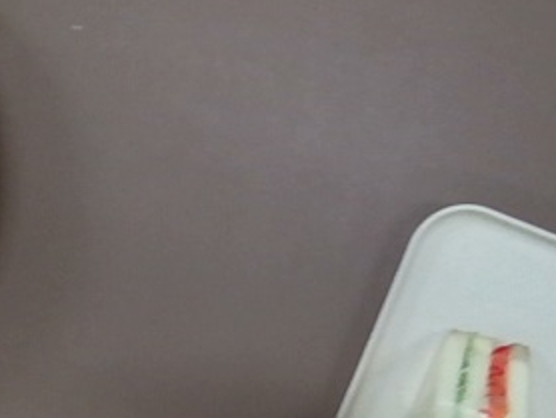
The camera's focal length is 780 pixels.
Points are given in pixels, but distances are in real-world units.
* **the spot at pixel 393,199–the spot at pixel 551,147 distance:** 9.5 cm
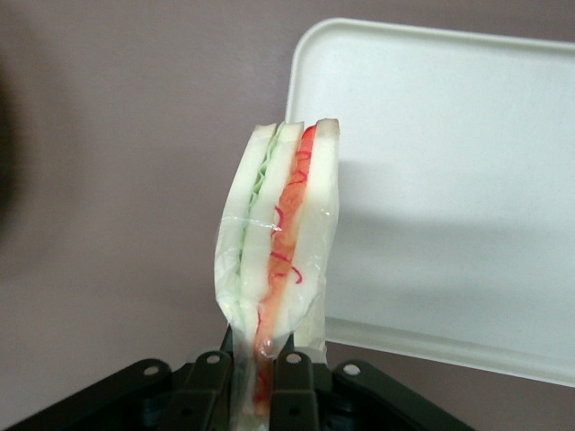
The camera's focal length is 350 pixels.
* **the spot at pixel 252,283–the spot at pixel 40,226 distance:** 30.9 cm
